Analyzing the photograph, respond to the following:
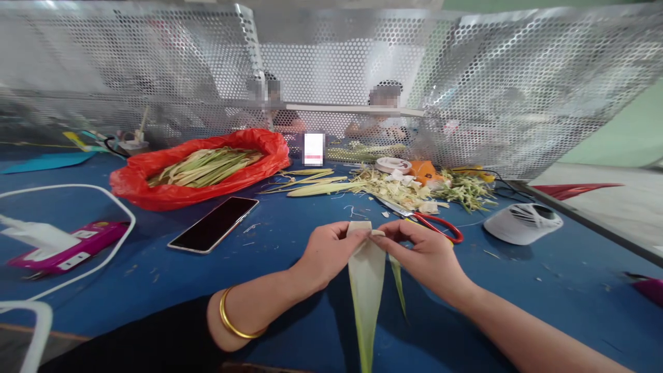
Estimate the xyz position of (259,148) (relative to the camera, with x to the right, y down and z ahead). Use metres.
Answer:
(-0.219, -0.162, 0.511)

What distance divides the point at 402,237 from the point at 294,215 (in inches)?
8.82

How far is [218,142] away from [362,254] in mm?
573

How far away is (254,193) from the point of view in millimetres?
427

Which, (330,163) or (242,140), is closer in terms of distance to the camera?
(242,140)

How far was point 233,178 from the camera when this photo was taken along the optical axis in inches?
15.00

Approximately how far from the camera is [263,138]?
0.466m

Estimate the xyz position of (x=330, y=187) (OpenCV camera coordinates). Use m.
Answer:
(0.007, 0.003, 0.448)

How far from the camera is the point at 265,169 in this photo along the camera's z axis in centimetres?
38.6

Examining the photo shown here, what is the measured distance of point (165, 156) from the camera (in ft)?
1.277

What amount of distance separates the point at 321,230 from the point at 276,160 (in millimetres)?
280

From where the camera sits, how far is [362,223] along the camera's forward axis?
241 mm

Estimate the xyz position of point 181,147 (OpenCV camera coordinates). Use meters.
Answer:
(-0.385, -0.134, 0.421)

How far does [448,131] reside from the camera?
0.498 metres

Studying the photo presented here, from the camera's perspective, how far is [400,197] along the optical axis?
0.417 metres

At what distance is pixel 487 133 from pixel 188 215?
86.2 cm

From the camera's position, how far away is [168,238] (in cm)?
29.2

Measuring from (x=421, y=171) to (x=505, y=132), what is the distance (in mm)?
296

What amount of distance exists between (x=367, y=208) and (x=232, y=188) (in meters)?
0.311

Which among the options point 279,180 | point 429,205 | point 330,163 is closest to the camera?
point 429,205

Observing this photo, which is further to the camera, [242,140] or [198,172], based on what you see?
[242,140]

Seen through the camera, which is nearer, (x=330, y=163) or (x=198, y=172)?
(x=198, y=172)

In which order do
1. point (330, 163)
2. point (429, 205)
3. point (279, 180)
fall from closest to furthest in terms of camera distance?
1. point (429, 205)
2. point (279, 180)
3. point (330, 163)
